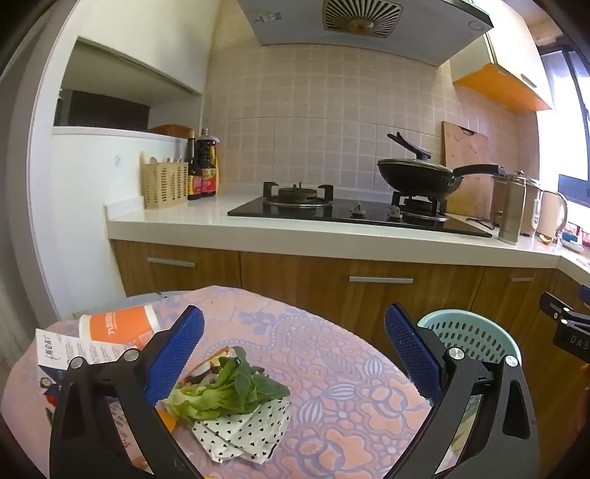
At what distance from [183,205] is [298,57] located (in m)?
0.844

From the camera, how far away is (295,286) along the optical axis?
477mm

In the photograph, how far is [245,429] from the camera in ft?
0.456

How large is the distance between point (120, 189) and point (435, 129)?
1284 mm

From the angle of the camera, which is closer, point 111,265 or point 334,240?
point 334,240

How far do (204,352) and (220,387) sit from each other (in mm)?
110

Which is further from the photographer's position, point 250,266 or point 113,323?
point 250,266

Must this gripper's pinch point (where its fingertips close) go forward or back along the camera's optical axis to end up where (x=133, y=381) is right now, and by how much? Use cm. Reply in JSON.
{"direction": "back", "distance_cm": 8.2}

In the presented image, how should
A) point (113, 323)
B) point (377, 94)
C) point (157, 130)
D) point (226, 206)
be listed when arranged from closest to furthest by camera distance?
1. point (113, 323)
2. point (226, 206)
3. point (157, 130)
4. point (377, 94)

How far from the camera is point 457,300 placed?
0.458 metres

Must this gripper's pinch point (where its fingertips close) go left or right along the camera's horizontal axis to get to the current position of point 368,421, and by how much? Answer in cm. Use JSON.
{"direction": "right", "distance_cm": 7.5}

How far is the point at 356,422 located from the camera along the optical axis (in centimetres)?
16.9

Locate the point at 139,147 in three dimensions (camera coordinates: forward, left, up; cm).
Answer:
(55.1, 49.6, 30.8)

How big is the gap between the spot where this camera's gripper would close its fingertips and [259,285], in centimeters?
36.8

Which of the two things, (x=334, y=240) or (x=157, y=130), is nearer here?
(x=334, y=240)

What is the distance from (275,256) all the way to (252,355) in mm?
230

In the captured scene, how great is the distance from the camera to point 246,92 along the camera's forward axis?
2.839 ft

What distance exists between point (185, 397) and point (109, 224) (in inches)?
21.40

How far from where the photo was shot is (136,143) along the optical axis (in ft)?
1.745

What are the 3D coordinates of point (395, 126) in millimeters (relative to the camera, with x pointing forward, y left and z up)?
(856, -455, 529)

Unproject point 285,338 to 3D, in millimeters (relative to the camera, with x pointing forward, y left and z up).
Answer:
(294, 13, -130)

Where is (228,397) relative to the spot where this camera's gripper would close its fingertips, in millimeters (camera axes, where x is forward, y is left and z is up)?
(18, 54, -91)

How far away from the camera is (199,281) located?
0.494 meters

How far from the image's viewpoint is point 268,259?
461 mm

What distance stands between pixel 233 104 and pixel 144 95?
1.490 feet

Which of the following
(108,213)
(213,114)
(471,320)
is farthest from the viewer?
(213,114)

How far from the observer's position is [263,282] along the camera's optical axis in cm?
48.2
